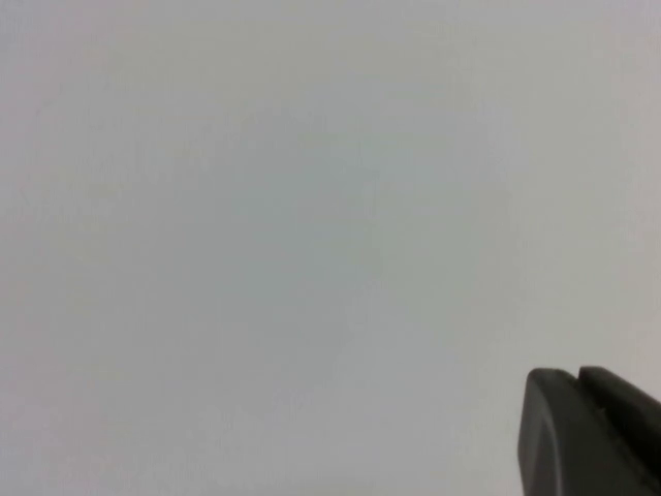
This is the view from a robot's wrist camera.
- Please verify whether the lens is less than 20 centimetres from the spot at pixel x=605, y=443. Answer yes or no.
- Yes.
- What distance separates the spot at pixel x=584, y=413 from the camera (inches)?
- The camera is 3.6 inches from the spot at pixel x=584, y=413.
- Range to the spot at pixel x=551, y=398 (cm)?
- Estimated at 9.7 centimetres.
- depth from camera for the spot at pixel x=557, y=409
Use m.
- Approximately 0.093 metres.
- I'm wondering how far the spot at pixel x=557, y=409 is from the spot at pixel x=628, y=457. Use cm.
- Roughly 1.4 centimetres.
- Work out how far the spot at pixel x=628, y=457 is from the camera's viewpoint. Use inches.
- About 3.2 inches from the camera.
